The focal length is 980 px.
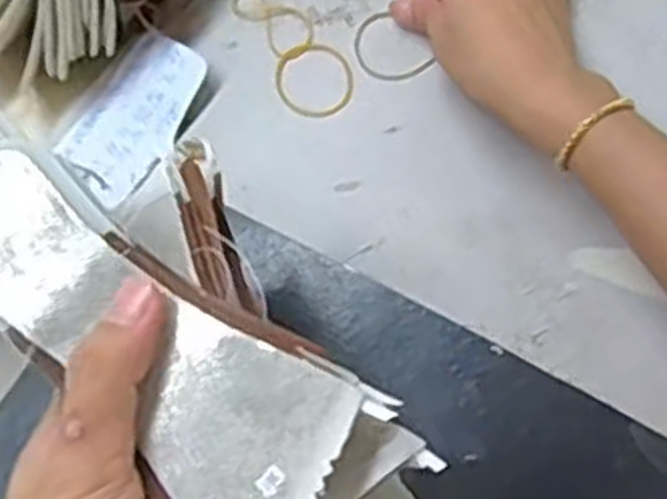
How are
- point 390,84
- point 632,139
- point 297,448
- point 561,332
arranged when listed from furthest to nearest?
point 390,84, point 561,332, point 632,139, point 297,448

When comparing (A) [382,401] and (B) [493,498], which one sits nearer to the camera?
(A) [382,401]

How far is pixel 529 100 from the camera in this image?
0.459 meters

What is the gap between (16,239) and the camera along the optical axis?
0.312 meters

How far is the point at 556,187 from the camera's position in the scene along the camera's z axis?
503mm

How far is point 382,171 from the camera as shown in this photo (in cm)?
52.5

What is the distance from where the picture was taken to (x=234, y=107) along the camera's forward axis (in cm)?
54.7

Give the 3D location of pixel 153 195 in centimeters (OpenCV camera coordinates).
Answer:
(-6.3, -2.0, 36.7)

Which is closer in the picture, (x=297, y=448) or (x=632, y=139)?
(x=297, y=448)

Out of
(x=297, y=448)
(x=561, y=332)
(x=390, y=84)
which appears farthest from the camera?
(x=390, y=84)

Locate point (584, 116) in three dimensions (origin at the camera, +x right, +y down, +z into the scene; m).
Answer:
(0.117, -0.062, 0.446)

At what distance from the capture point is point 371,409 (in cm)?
29.9

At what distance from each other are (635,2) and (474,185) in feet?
0.468

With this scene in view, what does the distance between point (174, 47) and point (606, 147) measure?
0.250 m

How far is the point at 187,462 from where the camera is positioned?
30.0cm

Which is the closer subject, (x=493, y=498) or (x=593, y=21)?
(x=493, y=498)

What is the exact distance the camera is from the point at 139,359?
297 mm

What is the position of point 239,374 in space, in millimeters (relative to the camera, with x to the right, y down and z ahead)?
(-27, 36, 301)

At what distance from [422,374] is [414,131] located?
0.444 feet

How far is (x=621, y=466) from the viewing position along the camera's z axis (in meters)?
0.439

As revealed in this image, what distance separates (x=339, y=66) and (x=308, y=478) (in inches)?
11.84

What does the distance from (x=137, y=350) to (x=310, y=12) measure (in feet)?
1.025

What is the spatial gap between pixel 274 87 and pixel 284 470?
0.295 m
